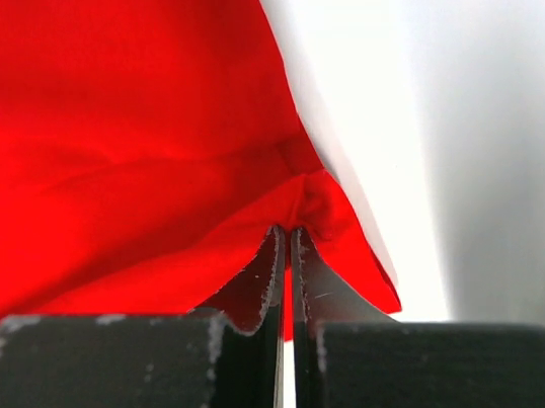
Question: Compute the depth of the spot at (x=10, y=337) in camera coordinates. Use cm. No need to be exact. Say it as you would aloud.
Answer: Three centimetres

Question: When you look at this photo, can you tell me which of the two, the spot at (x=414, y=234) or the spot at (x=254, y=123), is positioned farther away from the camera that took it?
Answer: The spot at (x=414, y=234)

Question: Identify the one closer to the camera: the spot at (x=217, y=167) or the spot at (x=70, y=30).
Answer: The spot at (x=70, y=30)

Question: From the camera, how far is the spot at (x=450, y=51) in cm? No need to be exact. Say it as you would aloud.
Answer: Fifteen centimetres

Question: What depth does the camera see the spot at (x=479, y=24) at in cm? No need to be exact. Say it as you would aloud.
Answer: Fifteen centimetres

